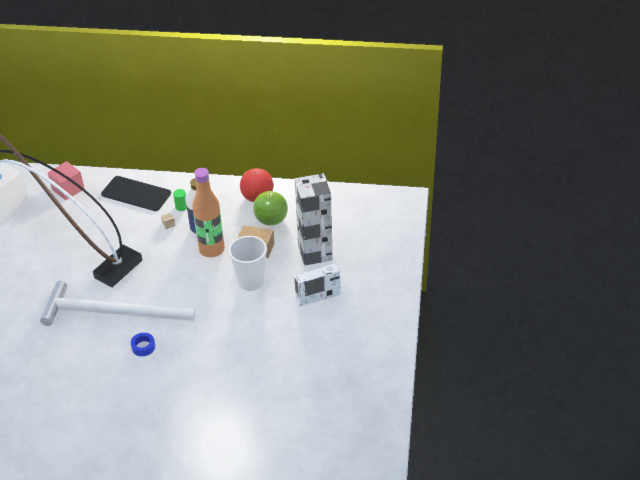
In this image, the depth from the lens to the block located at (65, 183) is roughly 2.5 metres.
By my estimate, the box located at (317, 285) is 2.3 metres from the camera.
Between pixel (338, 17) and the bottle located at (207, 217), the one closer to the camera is the bottle located at (207, 217).
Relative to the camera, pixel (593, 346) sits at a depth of 3.1 metres.
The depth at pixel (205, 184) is 2.3 metres.
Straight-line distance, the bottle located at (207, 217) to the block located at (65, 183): 0.4 metres.
